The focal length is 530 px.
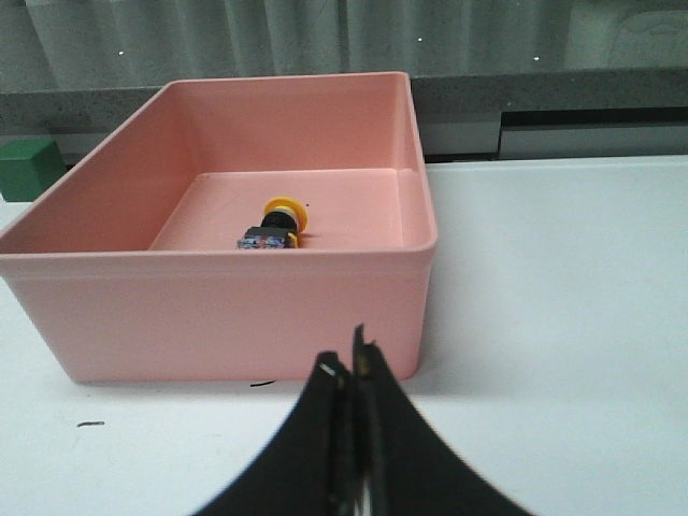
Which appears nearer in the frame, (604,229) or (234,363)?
(234,363)

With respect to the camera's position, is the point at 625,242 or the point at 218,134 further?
the point at 218,134

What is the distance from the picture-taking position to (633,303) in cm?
37.2

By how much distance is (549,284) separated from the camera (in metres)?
0.40

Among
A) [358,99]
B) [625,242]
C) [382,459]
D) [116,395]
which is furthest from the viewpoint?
[358,99]

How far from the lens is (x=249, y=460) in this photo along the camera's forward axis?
28.2cm

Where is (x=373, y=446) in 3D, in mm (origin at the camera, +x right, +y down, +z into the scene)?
(5, 29, 77)

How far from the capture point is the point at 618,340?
0.34 m

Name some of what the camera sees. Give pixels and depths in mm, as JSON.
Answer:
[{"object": "pink bin", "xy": [214, 291], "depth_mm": 280}, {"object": "button", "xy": [275, 224], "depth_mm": 424}]

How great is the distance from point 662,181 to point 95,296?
508mm

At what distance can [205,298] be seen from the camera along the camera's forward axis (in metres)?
0.28

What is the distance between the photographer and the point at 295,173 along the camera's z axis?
571mm

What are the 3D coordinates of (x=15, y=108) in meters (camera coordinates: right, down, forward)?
(-0.347, -0.147, 0.570)

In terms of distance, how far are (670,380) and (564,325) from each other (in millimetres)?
67

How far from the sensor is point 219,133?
557mm

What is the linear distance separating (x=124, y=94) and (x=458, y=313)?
1.351 ft

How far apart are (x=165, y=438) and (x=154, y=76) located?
424 millimetres

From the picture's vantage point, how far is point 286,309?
11.24 inches
